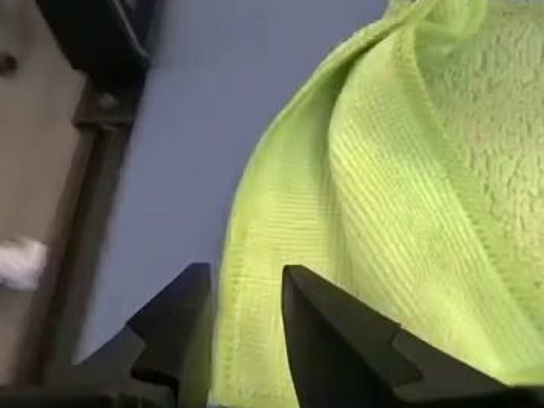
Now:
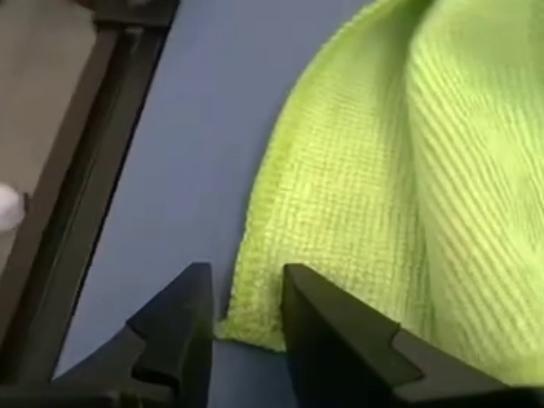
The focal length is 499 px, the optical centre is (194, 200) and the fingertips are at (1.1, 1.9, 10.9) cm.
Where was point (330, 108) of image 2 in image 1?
[277, 182]
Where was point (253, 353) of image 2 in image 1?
out of view
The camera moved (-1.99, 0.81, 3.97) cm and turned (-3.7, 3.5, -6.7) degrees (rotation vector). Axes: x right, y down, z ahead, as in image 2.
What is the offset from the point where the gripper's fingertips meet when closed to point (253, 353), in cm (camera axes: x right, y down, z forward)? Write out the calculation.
Same point in image 1: out of view, so can't triangulate
Estimated depth ≈ 10.8 cm
Right of the camera = (x − centre x) × depth / focal length = (253 − 194) × 10.8 / 499 = 1.3 cm
Down from the camera = (y − centre y) × depth / focal length = (353 − 200) × 10.8 / 499 = 3.3 cm
From the fingertips = (right, down, depth) − fingertips = (1.3, 3.3, 10.8) − (1.1, 1.9, 10.9) = (0.2, 1.4, -0.1) cm
Between the fingers? maybe
